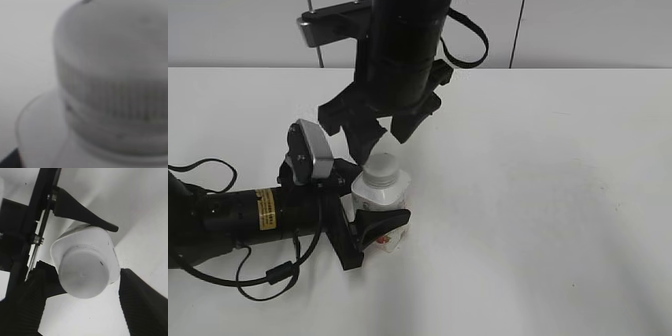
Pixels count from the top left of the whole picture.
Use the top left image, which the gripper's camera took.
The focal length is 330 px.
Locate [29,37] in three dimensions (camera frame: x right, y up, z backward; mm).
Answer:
(-44, 39, -277)

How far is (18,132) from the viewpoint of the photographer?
19.8 centimetres

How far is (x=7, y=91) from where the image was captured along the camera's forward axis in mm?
227

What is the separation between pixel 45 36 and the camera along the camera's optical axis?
0.905 ft

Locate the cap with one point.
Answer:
(147, 56)

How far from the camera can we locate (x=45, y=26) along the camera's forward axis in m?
0.288

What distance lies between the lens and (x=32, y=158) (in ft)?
0.343

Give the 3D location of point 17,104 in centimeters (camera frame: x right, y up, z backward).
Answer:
(-4.1, -1.2, -21.7)

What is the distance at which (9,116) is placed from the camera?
0.210m

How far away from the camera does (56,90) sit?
22.3cm

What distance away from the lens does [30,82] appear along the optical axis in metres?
0.232
